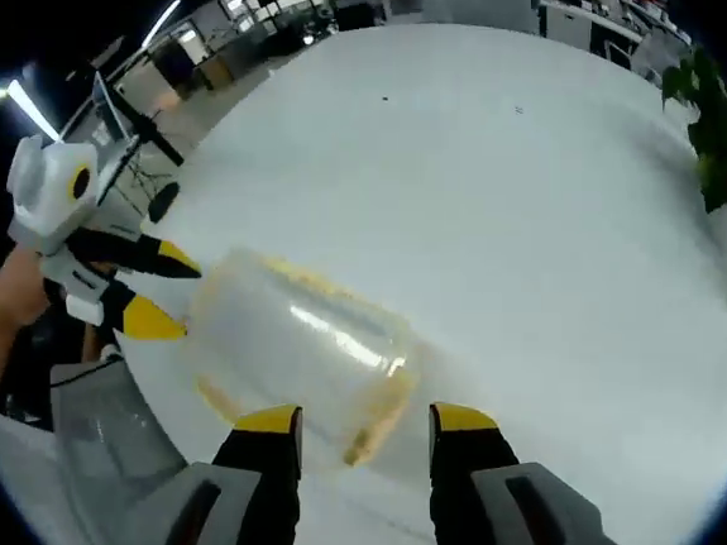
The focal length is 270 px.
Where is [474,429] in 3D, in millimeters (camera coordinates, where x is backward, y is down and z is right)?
(-75, 54, 38)

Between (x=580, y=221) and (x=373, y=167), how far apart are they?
23.9cm

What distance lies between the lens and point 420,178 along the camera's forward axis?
0.273 metres

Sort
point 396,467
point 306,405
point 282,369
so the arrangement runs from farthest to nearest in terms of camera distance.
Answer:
point 282,369
point 306,405
point 396,467

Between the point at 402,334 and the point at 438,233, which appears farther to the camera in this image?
the point at 438,233

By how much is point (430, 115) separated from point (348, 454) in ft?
1.331

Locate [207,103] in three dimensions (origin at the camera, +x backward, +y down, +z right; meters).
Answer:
(-3.239, -2.843, -2.574)

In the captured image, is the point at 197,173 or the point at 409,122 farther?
the point at 197,173

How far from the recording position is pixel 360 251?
0.835 ft

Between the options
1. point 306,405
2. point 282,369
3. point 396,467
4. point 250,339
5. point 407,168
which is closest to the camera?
point 396,467

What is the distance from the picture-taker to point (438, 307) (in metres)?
0.211

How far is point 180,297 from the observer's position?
31.2 centimetres

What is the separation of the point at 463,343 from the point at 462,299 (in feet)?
0.120

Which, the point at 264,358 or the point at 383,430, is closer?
the point at 383,430

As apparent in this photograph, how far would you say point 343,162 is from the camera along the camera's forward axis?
1.049ft

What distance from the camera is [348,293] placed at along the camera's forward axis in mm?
239

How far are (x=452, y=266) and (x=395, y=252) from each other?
5.3 centimetres

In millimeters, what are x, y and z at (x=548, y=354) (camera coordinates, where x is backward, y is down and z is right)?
(-166, 63, 144)

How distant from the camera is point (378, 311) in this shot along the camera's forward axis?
0.224 metres

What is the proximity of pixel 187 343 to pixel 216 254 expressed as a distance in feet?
0.404

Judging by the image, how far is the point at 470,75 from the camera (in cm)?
35.4

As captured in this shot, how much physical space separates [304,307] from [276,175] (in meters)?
0.215

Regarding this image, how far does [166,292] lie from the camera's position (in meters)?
0.330
